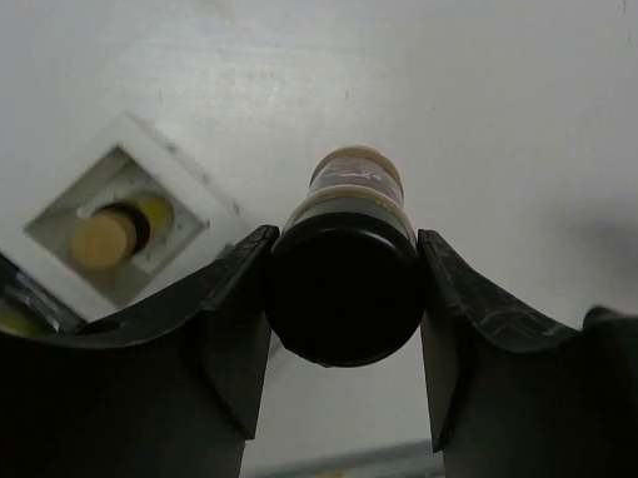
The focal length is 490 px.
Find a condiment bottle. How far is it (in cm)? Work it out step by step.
Location: (347, 297)
Edge pixels: (272, 257), (417, 257)
Size in pixels = 417 − 272 = 145 px
Physical size ≈ 3.6 cm
Depth = focal length × physical size / size in pixels = 490 × 3.6 / 145 = 12.2 cm
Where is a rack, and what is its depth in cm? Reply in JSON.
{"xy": [182, 205], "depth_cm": 33.7}
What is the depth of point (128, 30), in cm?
41.5
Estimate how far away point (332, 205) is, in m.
0.132
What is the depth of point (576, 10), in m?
0.542
